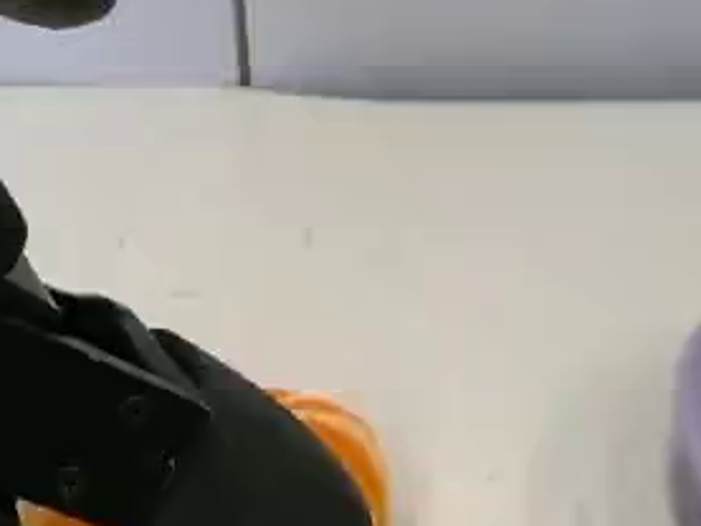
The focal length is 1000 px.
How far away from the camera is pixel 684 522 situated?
29.5cm

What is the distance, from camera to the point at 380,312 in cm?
38.6

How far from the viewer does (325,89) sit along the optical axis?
568 mm

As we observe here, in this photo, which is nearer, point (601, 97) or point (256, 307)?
point (256, 307)

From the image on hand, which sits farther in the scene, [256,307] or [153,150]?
[153,150]

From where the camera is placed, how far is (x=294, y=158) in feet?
1.65

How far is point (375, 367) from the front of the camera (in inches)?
13.99

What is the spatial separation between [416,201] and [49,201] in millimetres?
173

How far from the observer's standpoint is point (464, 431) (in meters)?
0.33

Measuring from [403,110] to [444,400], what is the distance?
0.25 metres

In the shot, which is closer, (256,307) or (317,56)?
(256,307)

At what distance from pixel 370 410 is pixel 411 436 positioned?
0.057ft

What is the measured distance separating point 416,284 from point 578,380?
0.254ft

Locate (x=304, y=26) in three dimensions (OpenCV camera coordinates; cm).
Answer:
(-2.5, -13.1, 54.3)

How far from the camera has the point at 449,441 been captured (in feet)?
1.06

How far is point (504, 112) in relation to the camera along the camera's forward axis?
1.797 feet

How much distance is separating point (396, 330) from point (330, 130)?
182 millimetres

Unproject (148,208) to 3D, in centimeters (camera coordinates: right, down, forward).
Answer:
(-9.4, -2.5, 45.7)

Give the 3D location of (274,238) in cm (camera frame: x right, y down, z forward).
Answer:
(-3.3, -1.1, 43.4)

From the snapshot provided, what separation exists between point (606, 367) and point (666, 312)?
0.146ft

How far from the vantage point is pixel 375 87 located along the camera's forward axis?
1.855 ft
